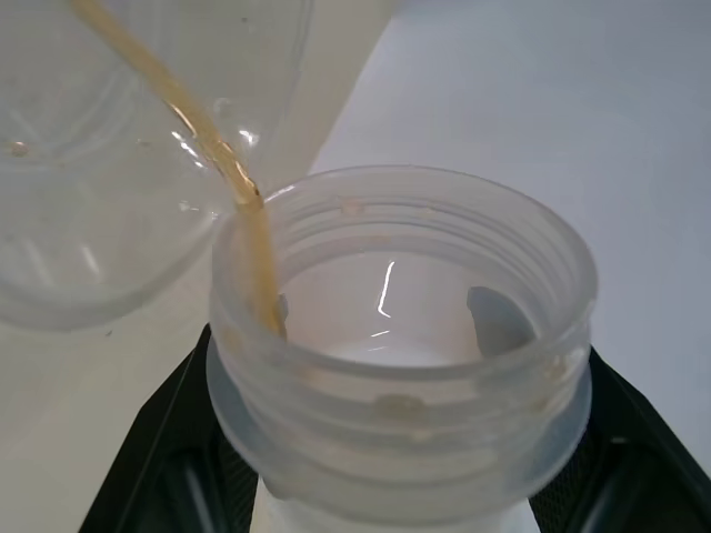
depth of the spot at (163, 406)
Answer in cm. Tell me briefly.

It's about 6.5 centimetres away.

Say the depth of the spot at (612, 376). Answer in cm. Tell me briefly.

It's about 7.2 centimetres away.

What depth does the camera see the spot at (628, 386) at (cm)? Tell me briefly.

Approximately 7.1 centimetres.

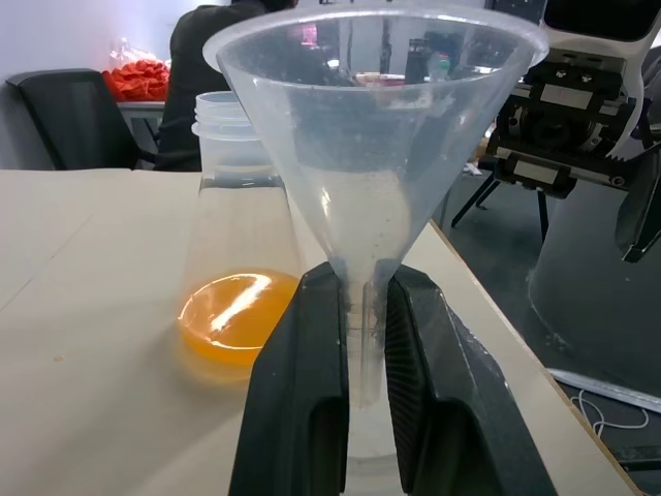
depth of the spot at (11, 133)
Answer in cm. Tell me briefly.

It's about 87.4 centimetres away.

Say the depth of the spot at (497, 140). Answer in cm. Tell me briefly.

It's about 21.8 centimetres away.

What depth does the camera see the spot at (503, 338) at (cm)? Tell me briefly.

Approximately 30.5 centimetres.

